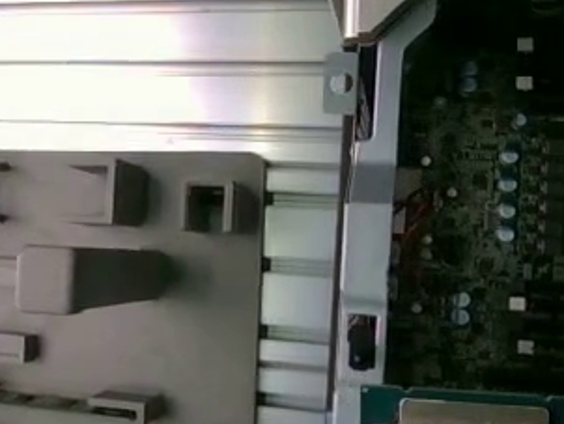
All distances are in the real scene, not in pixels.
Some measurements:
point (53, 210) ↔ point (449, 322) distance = 23.9 cm
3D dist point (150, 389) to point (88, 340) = 4.8 cm
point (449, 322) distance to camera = 38.9 cm
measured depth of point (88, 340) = 43.4 cm
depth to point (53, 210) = 44.4 cm
